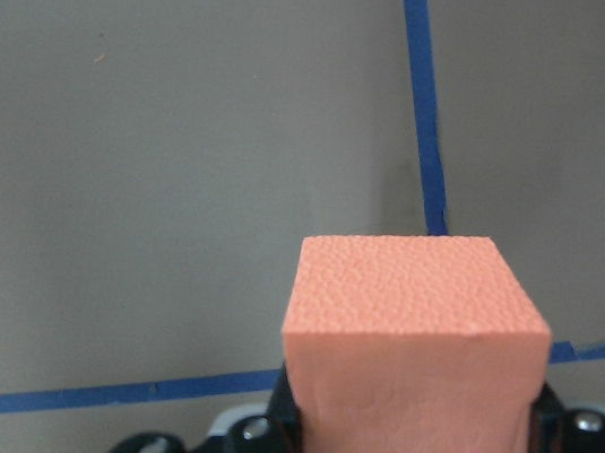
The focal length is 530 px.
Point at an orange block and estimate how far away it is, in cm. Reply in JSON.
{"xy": [418, 340], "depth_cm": 11.6}
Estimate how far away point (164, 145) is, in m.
0.232
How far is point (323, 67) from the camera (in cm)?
22.5
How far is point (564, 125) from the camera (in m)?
0.223
